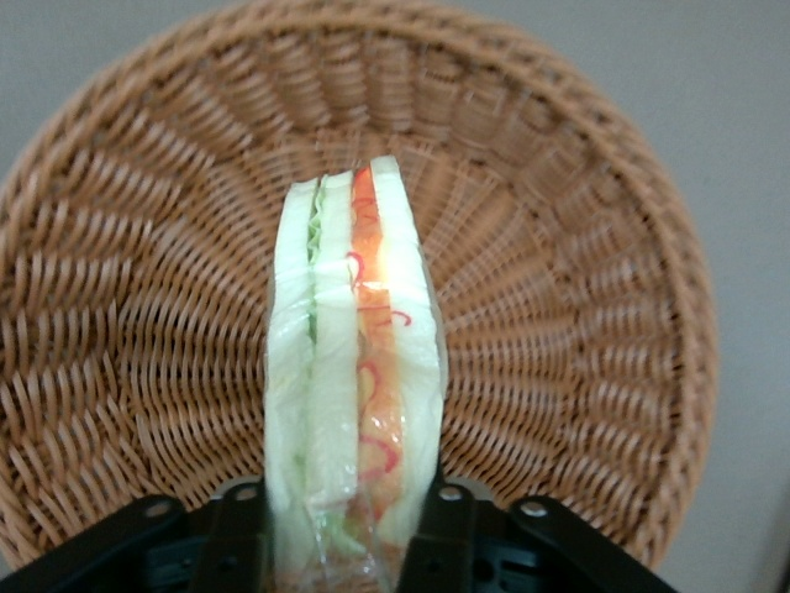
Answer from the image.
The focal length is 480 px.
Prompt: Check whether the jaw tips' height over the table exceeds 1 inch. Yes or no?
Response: Yes

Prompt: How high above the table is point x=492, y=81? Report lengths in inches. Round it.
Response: 2 inches

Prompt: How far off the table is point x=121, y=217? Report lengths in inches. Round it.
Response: 1 inch

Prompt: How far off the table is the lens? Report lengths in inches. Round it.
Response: 9 inches

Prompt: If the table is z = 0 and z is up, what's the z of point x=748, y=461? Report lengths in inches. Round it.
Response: 0 inches

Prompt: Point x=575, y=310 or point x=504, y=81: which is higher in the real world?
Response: Point x=504, y=81

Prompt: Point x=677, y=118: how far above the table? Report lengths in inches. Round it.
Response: 0 inches

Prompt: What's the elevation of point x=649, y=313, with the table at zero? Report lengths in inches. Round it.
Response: 2 inches

